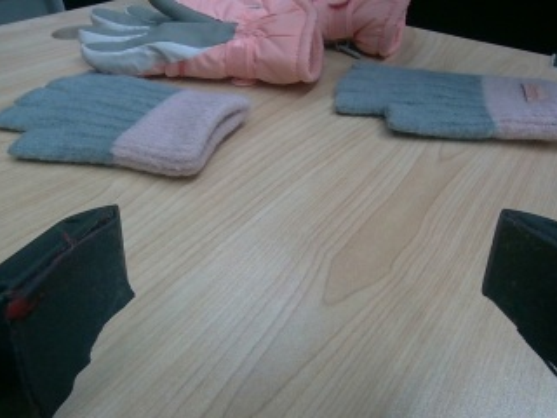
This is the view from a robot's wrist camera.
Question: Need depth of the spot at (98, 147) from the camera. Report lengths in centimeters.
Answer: 20.9 centimeters

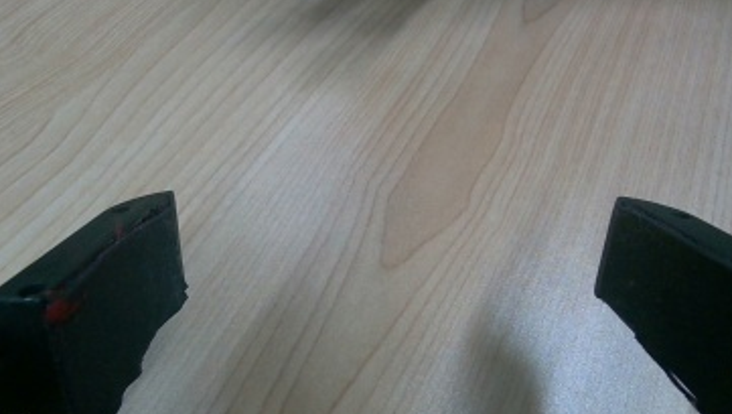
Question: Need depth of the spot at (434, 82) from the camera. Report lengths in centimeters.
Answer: 16.7 centimeters

